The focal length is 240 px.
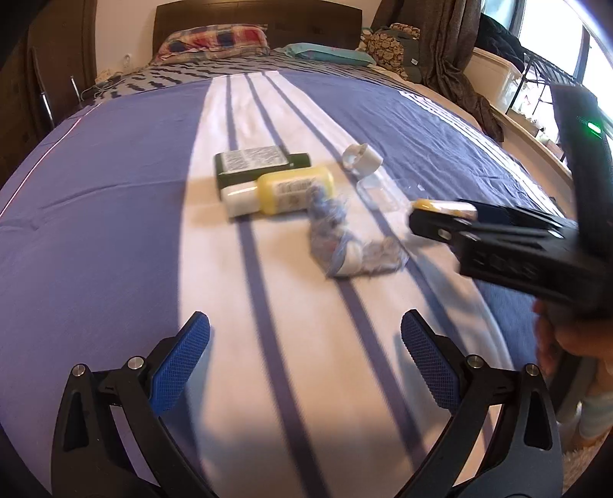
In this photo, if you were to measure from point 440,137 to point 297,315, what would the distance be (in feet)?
1.587

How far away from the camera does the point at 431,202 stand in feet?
0.492

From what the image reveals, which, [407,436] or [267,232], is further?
[267,232]

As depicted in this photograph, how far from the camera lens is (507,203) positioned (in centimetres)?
26.3

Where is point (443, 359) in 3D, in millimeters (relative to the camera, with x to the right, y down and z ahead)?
(48, 40, 67)

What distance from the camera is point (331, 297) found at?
135 mm

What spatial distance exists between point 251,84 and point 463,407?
0.615m

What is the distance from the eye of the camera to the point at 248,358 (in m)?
0.106

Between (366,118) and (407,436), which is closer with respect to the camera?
(407,436)

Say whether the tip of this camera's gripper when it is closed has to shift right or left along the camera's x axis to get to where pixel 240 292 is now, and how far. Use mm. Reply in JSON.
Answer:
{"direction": "left", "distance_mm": 38}

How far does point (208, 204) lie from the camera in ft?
0.565

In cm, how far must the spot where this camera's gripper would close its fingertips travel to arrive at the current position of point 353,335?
3.0

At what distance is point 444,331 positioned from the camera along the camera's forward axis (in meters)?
0.122

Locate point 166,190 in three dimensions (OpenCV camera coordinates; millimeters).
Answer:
(-125, -49, 177)

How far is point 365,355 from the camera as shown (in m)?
0.113

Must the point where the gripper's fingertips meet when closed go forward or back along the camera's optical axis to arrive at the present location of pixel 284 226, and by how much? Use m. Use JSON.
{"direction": "forward", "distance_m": 0.037}

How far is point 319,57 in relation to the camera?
101.1 cm

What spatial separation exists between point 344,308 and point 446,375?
7.4cm

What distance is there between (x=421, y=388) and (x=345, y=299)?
0.069 meters

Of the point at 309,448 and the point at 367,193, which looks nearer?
the point at 309,448

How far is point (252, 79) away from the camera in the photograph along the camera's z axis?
1.611 ft

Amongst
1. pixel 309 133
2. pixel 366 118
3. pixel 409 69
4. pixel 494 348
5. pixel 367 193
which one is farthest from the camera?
pixel 409 69

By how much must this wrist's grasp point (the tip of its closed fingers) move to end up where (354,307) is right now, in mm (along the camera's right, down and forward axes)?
(27, 0, 1)

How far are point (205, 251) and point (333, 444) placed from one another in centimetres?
13.5

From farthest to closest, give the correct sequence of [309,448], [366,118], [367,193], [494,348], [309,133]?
1. [366,118]
2. [309,133]
3. [367,193]
4. [494,348]
5. [309,448]

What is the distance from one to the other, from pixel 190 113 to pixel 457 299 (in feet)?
1.392

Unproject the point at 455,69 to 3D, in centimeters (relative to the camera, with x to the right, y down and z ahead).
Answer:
(82.8, -99.8, 83.8)
